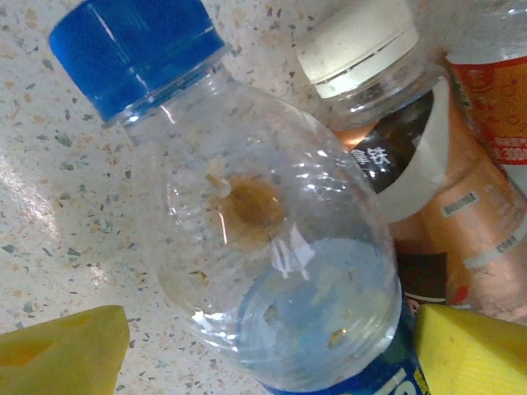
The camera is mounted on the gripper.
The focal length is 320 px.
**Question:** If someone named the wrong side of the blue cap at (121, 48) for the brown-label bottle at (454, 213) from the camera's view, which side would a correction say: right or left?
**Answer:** right

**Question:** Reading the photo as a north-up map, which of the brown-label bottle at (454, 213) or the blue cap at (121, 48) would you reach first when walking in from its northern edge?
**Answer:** the blue cap

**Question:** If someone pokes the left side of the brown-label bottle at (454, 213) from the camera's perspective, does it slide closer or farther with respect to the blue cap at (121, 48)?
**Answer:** farther

